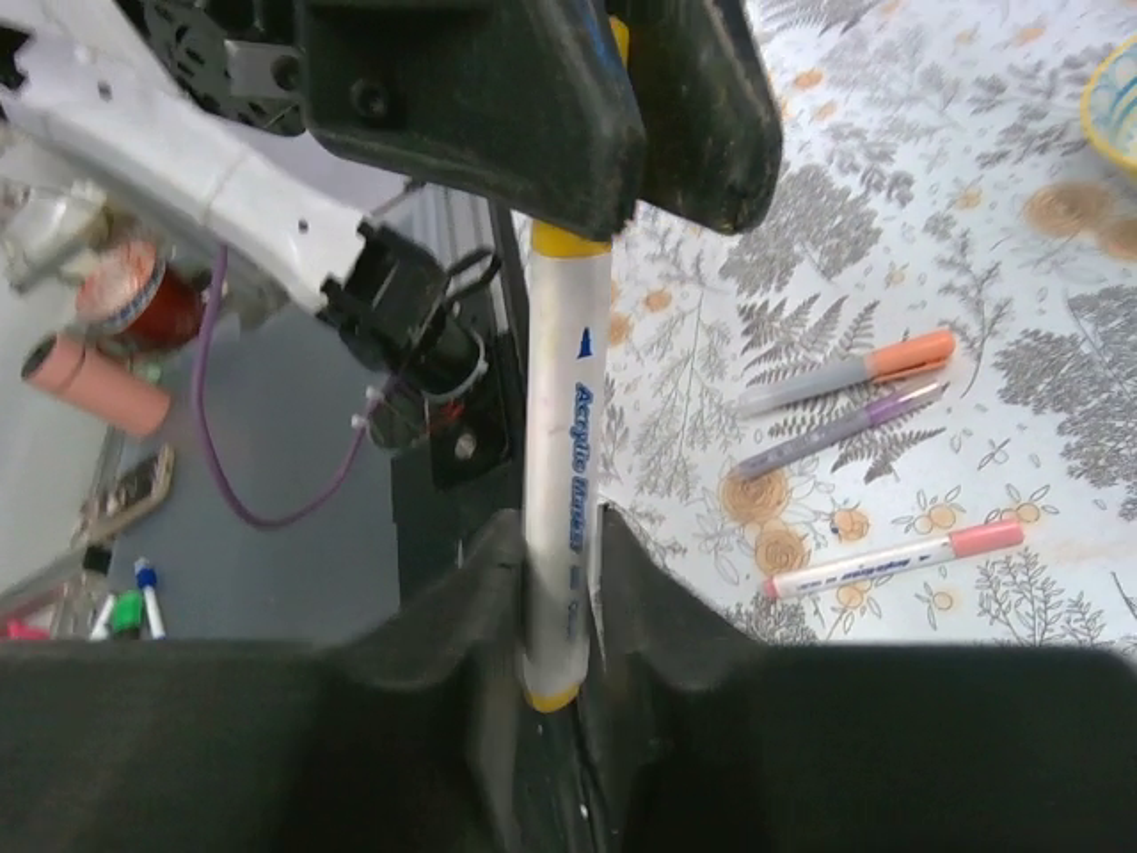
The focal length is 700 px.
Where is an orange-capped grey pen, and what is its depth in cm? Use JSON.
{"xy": [926, 354], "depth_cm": 37.0}
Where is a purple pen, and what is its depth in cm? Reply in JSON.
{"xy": [921, 391], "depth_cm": 37.3}
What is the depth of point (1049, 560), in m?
0.315
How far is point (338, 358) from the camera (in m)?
0.690
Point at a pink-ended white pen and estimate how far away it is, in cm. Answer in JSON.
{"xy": [1004, 534], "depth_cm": 32.0}
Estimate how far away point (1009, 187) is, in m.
0.412
